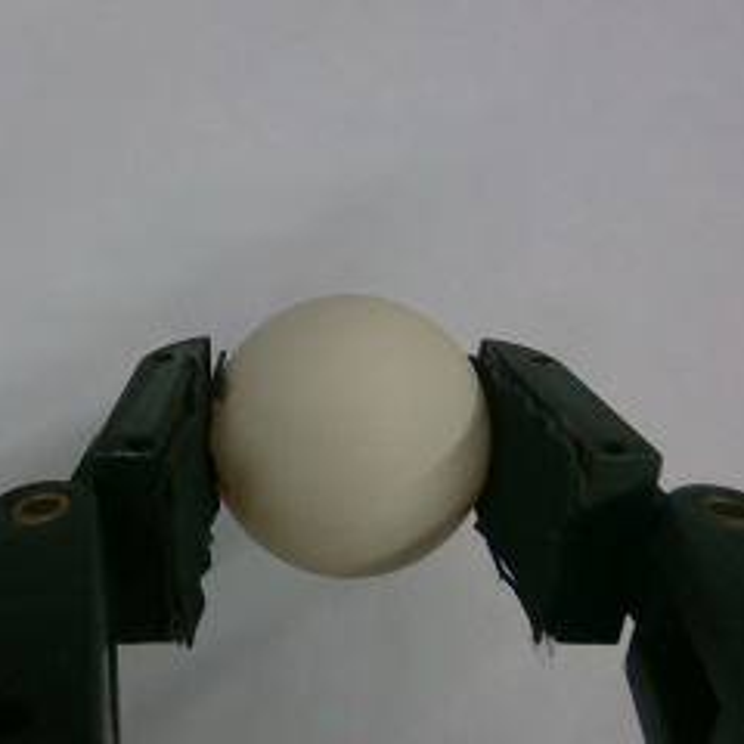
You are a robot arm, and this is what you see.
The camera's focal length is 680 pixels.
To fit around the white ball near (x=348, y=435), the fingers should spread 3.3 centimetres.
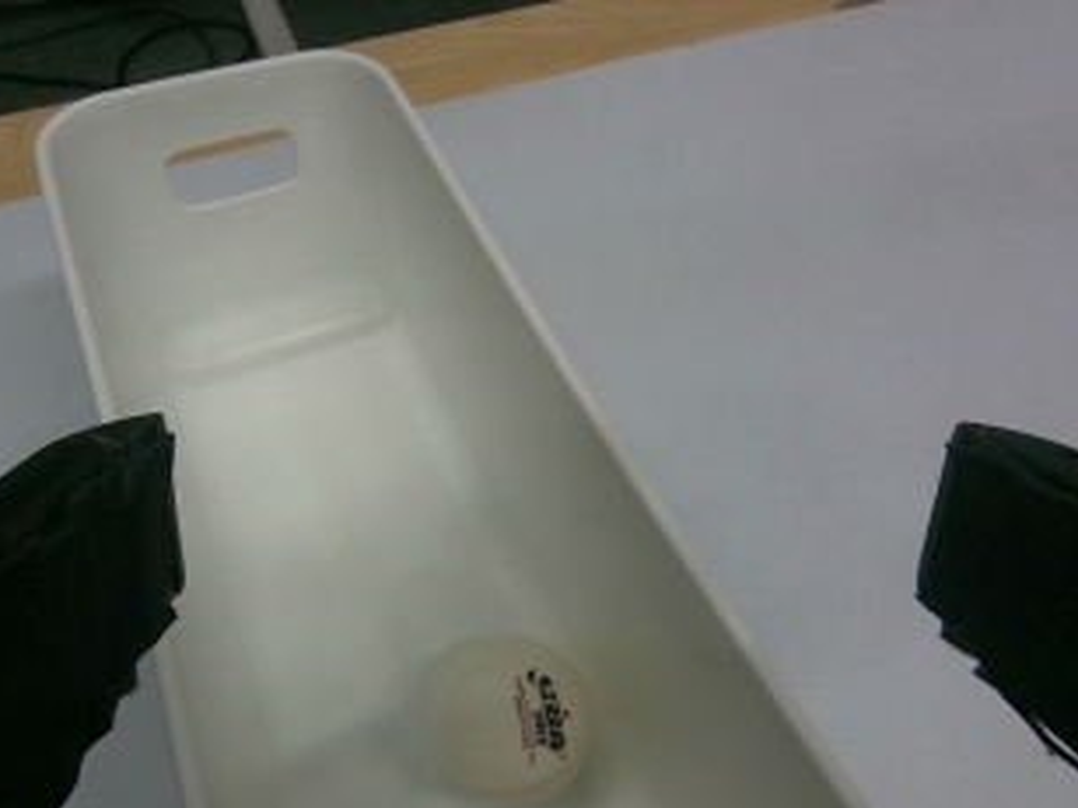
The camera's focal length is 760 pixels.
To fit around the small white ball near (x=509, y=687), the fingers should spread 4.2 centimetres.
